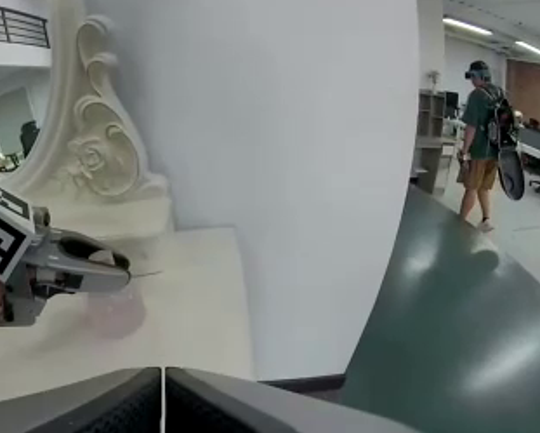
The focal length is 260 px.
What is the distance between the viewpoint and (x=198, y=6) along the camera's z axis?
39.9 cm

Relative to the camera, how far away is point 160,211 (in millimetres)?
465

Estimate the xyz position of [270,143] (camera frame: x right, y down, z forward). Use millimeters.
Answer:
(4, -146, 543)

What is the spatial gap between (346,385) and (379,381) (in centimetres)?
17.8

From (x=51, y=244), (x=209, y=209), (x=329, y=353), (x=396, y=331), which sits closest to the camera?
(x=51, y=244)

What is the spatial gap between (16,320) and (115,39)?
496mm

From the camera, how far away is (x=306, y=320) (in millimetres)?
829

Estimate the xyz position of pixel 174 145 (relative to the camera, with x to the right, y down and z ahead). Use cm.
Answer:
(-18.1, -14.5, 49.2)

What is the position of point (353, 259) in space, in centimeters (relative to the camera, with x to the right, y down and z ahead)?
(22.5, 11.2, 73.6)

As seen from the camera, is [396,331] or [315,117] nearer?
[315,117]

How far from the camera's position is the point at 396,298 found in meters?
1.632

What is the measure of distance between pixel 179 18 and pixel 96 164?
0.313m

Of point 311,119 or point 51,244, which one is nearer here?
point 51,244

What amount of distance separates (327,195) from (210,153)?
10.88 inches

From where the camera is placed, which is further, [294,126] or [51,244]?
[294,126]

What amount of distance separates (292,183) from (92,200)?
0.427 meters

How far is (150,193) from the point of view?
48.2 cm

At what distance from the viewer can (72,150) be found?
39.2 centimetres

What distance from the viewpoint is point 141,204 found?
474 millimetres

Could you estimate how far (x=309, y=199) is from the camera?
0.620m

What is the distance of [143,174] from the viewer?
18.03 inches

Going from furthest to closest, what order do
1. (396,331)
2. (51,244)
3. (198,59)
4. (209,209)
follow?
(396,331) > (209,209) > (198,59) > (51,244)

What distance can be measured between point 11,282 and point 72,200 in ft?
1.085
